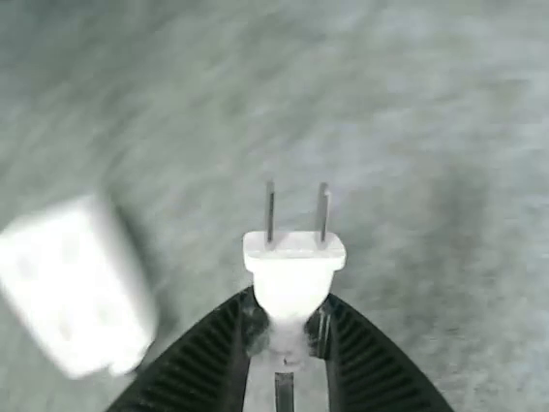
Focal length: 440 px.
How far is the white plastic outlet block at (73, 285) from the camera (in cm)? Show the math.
Real size ≈ 6.5 cm
Edges: (43, 210), (109, 373)
Size in the image = √((109 − 43)² + (373 − 210)²) = 176 px
Distance = focal length × real size ÷ size in the image = 440 × 6.5 ÷ 176 = 16.2 cm
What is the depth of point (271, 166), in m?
0.154
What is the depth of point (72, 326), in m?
0.156
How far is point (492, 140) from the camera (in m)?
0.166
